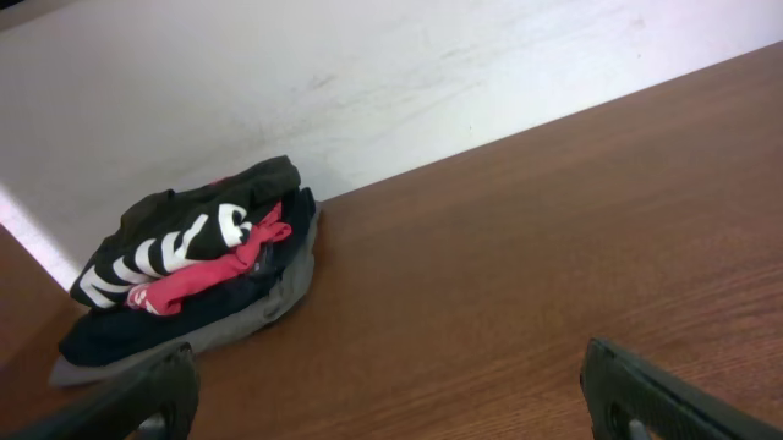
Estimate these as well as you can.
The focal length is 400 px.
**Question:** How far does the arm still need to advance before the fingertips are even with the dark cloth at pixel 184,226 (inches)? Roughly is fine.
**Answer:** About 12 inches, forward only.

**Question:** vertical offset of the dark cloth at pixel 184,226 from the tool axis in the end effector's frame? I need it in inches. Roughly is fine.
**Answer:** The gripper should go 4 inches down.

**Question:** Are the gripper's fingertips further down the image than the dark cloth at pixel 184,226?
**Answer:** Yes.

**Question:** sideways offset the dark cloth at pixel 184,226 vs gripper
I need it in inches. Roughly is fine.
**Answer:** Estimate: 9 inches left.

